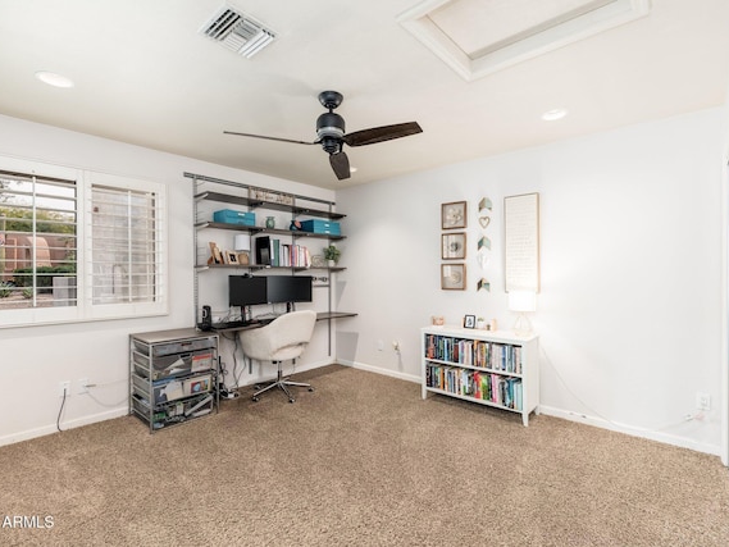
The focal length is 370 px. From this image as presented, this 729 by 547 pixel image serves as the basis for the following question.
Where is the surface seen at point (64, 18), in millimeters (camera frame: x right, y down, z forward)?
(-1386, -1180, 1743)

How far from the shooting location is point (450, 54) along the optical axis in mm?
2020

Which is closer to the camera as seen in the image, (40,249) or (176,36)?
(176,36)

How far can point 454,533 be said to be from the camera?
5.95 feet

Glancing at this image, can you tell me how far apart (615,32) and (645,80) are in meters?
0.67

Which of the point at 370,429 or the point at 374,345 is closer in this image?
the point at 370,429

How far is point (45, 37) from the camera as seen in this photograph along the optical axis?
74.1 inches

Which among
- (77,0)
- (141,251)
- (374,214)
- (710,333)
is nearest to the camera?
(77,0)

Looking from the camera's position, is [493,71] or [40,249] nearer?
[493,71]

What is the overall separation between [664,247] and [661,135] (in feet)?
2.82

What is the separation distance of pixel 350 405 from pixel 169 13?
3181 millimetres

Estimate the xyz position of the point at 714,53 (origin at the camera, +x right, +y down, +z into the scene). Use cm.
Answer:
(189, -119, 197)

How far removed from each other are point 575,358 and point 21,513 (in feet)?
12.8

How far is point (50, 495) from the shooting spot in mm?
2191

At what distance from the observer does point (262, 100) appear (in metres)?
2.53

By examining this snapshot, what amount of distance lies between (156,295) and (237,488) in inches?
82.7

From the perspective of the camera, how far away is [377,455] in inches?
103

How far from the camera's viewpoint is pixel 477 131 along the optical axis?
3084 mm

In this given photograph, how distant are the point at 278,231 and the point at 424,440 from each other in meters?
2.75

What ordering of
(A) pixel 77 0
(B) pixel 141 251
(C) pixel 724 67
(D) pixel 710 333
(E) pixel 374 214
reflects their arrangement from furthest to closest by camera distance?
1. (E) pixel 374 214
2. (B) pixel 141 251
3. (D) pixel 710 333
4. (C) pixel 724 67
5. (A) pixel 77 0

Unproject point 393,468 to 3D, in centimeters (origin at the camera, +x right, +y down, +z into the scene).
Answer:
(19, 128, 243)

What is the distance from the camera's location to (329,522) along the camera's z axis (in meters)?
1.92

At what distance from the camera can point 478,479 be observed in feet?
7.46
